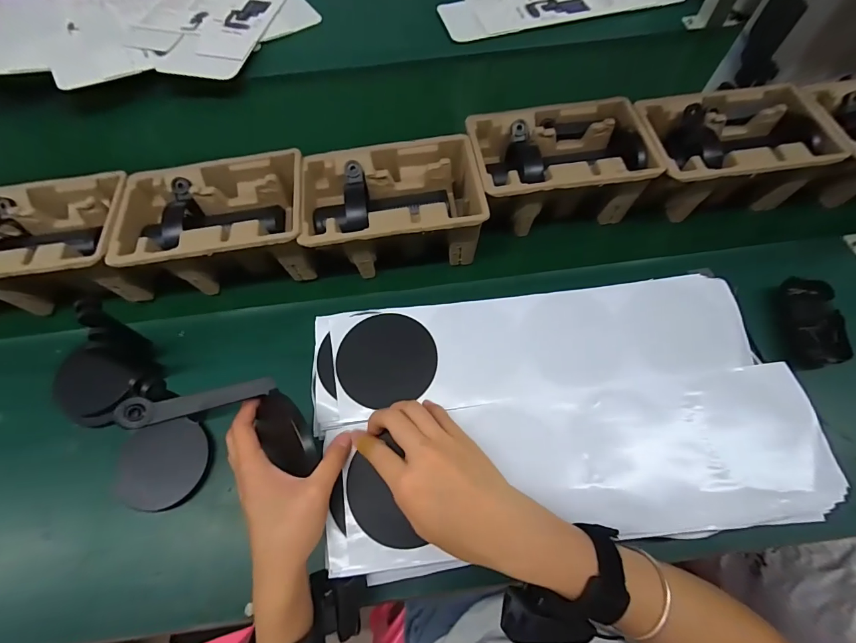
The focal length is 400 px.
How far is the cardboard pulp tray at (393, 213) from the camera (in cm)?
53.0
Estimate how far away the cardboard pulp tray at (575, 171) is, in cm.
54.9
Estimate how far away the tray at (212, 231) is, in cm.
52.5
